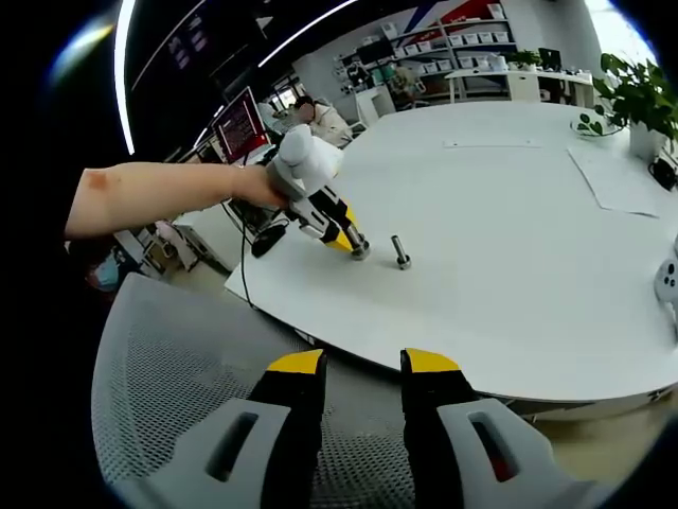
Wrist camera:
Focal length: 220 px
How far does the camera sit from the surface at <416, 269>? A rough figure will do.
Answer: ~0.32 metres
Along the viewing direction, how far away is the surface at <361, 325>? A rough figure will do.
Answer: ~0.30 metres
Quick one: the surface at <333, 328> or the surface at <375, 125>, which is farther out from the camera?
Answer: the surface at <375, 125>
